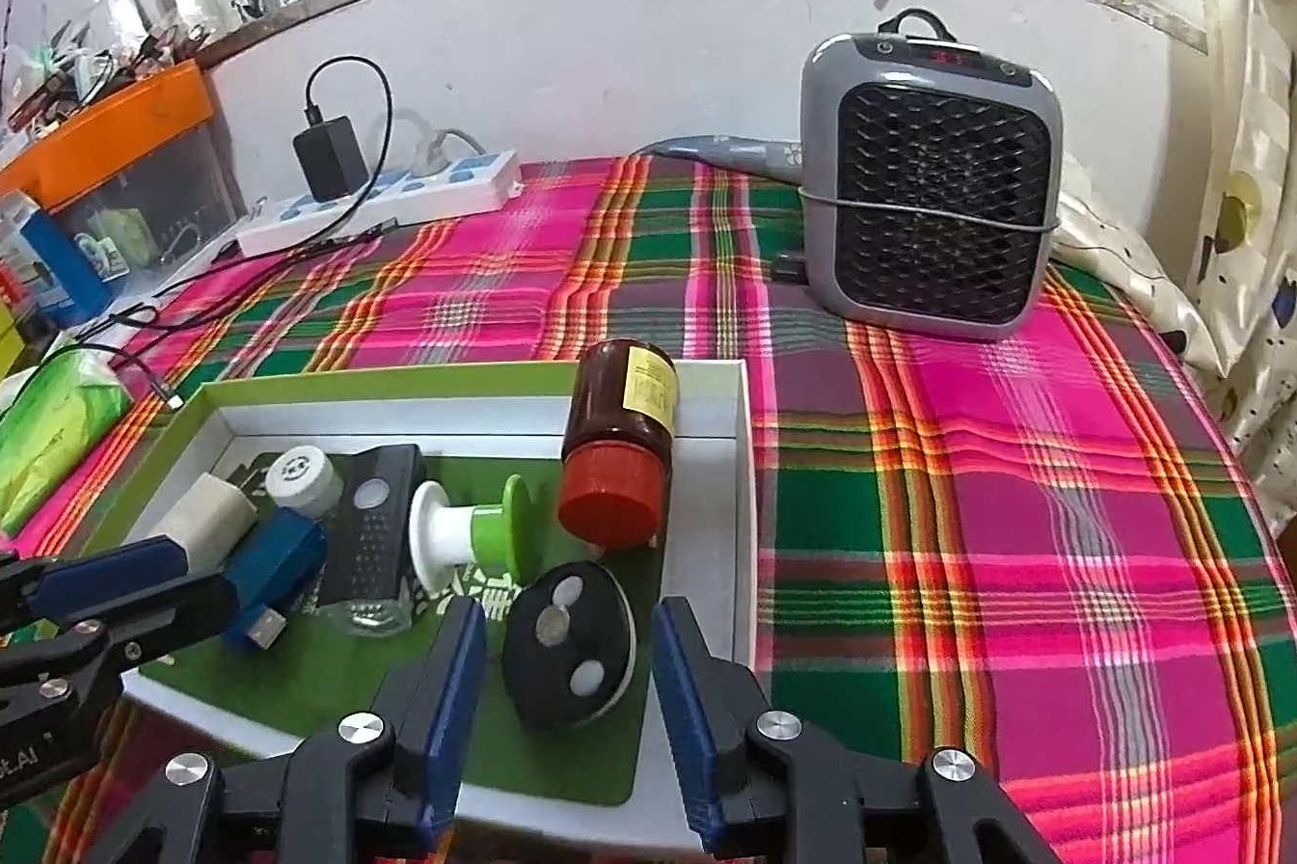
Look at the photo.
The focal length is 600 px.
Which side of the frame should the arm head for if it wants to avoid the grey heater: left or right?
left
Scanning upward from the bottom edge of the image, which of the grey heater or the red cap at column 612, row 481 do you hit first?
the red cap
To shift the view from the red cap at column 612, row 481 toward the grey heater, should the camera pan right or left?
right
Placing a thin print of this photo face up on a lightbox and looking down, which side would the plaid cloth at column 1019, row 555 appear on: right or left?
right
With a gradient filter shading the lower part of the frame, which of the red cap at column 612, row 481 or the grey heater receives heavier shading?
the red cap
With 12 o'clock as straight ahead, which is closer to the direction of the plaid cloth at column 1019, row 555 for a viewer at the camera looking where it looks: 9 o'clock or 3 o'clock?
3 o'clock
